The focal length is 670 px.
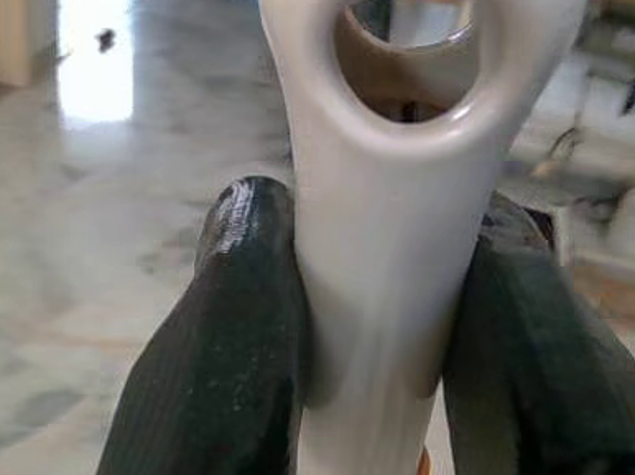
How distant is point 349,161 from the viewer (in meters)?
0.065

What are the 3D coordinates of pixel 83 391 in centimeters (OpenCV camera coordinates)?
(-36.4, 23.9, 105.7)

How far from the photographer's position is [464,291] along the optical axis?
0.082 meters

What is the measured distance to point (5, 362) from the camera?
1.070 m

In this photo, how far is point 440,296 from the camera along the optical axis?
0.253 feet

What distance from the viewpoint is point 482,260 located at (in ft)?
0.265

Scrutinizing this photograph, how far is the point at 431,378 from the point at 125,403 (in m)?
0.043

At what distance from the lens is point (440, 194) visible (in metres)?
0.066

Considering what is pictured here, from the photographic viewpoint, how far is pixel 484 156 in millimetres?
67

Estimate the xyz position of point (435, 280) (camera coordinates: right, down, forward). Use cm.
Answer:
(1.3, 0.5, 7.5)

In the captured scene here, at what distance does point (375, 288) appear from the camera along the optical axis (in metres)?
0.074

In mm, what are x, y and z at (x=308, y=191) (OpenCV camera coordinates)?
(-1, -5, 72)

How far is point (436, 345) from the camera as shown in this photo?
8.5 centimetres

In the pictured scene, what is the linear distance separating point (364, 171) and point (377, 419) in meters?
0.041
